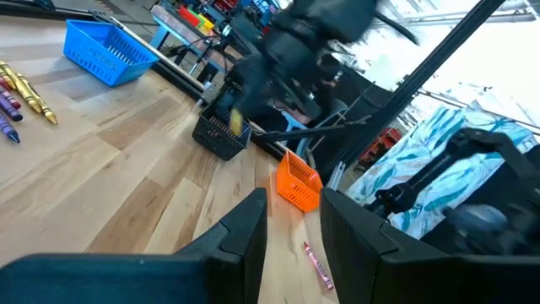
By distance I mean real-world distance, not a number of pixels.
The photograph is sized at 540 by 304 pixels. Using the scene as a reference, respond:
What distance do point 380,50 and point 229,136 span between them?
3174 mm

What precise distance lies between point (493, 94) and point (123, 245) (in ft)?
11.624

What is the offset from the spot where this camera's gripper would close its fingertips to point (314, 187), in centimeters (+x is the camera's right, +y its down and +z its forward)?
(9.6, 6.4, 58.3)

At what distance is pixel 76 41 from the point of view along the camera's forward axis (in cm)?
43.4

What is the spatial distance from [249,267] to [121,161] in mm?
350

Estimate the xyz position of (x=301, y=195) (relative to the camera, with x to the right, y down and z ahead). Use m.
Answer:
(0.066, 0.092, 0.610)

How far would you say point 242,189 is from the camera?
0.514 metres

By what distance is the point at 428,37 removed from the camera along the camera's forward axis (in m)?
3.524

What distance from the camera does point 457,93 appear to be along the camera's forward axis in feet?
9.838

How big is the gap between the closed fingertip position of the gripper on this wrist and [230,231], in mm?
47

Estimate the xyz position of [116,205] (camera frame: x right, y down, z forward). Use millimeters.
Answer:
(-170, 56, 297)

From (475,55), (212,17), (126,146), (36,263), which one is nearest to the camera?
(36,263)

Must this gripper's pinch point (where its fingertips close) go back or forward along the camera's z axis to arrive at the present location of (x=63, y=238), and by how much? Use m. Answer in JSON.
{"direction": "forward", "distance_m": 0.123}

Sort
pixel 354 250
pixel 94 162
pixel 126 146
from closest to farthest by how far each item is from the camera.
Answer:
pixel 354 250
pixel 94 162
pixel 126 146

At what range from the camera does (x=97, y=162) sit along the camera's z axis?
1.069 feet

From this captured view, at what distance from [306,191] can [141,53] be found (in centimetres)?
46.9

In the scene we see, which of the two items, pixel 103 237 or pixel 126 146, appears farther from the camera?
pixel 126 146

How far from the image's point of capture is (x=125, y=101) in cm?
47.6

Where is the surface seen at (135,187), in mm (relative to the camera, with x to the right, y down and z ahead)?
(-169, 41, 337)

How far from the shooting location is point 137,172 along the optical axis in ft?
1.177

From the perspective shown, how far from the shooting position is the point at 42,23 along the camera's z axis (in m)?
0.489

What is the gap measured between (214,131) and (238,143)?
51mm

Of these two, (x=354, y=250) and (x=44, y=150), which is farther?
(x=44, y=150)

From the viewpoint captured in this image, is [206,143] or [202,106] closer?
[206,143]

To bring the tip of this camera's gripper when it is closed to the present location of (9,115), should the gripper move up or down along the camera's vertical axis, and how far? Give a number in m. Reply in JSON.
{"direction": "up", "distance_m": 0.060}

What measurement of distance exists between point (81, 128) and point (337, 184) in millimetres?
621

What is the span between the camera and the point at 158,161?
0.408m
